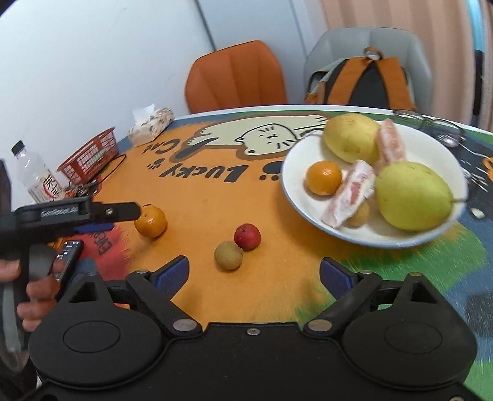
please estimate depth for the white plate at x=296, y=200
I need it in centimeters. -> Approximately 20.9 cm
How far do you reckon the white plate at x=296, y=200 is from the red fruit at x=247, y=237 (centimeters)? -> Approximately 5.8 cm
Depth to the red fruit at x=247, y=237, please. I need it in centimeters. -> Approximately 21.9 cm
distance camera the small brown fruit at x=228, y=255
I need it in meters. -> Approximately 0.207 m
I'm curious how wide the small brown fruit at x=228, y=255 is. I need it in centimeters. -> Approximately 2.8 cm
